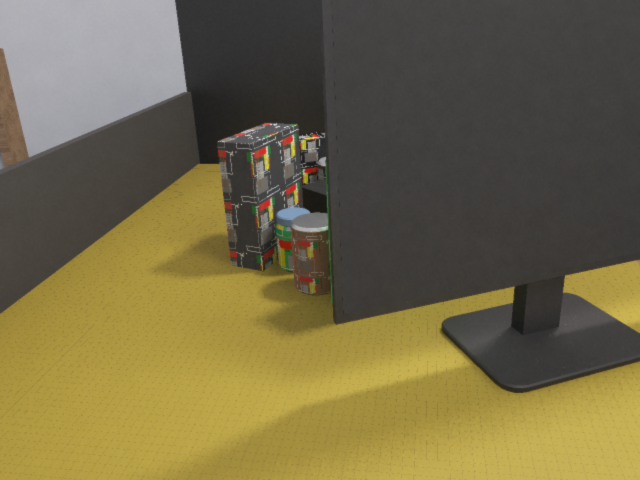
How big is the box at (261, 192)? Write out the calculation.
Physical span ≈ 24.1 cm
Opposite edges: (257, 126), (266, 268)
Apparent span = √((266 − 257)² + (268 − 126)²) = 142 px
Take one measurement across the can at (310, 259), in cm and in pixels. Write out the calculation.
Physical span ≈ 12.3 cm
Opposite edges: (308, 213), (312, 294)
Apparent span = √((312 − 308)² + (294 − 213)²) = 81 px
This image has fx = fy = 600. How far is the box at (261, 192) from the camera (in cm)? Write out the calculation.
Depth = focal length × physical span / apparent span = 600 × 24.1 / 142 = 101.8 cm
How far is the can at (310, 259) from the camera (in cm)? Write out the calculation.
Depth = focal length × physical span / apparent span = 600 × 12.3 / 81 = 91.1 cm
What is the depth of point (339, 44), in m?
0.546
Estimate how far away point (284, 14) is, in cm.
151.0
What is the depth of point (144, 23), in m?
3.146
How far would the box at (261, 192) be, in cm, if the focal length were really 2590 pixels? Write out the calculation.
Depth = focal length × physical span / apparent span = 2590 × 24.1 / 142 = 439.6 cm
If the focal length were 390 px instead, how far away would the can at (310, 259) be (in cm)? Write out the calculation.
Depth = focal length × physical span / apparent span = 390 × 12.3 / 81 = 59.2 cm
